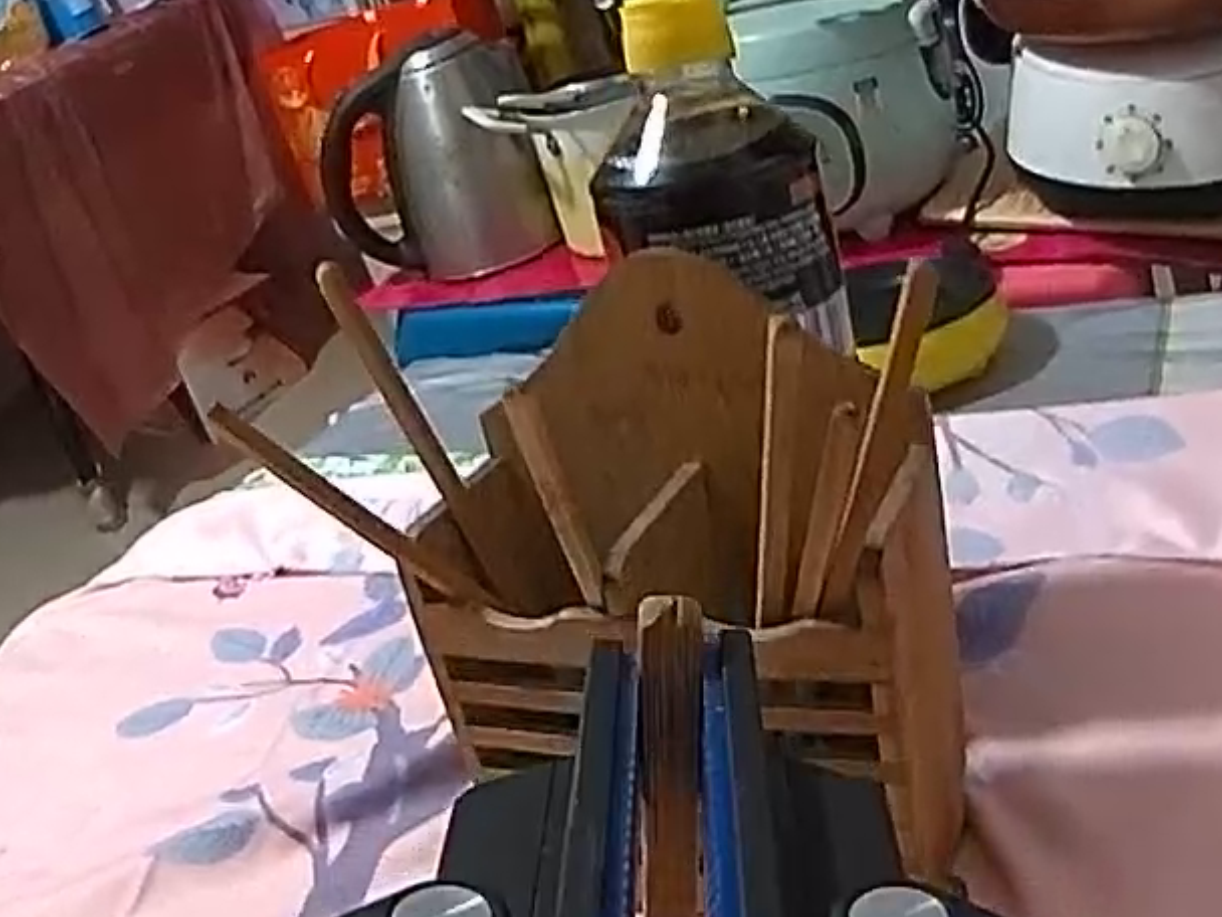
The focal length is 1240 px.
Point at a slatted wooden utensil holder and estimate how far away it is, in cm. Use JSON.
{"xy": [710, 459], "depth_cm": 36.5}
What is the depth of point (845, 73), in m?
0.906
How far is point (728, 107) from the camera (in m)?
0.377
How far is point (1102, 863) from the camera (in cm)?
33.6
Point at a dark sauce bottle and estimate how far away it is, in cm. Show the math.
Pixel: (710, 167)
Endpoints: (595, 203), (819, 157)
Size in the image = √((819 - 595)² + (203 - 157)²) = 229 px
True size ≈ 7.1 cm
Depth = focal length × true size / size in the image = 1240 × 7.1 / 229 = 38.4 cm
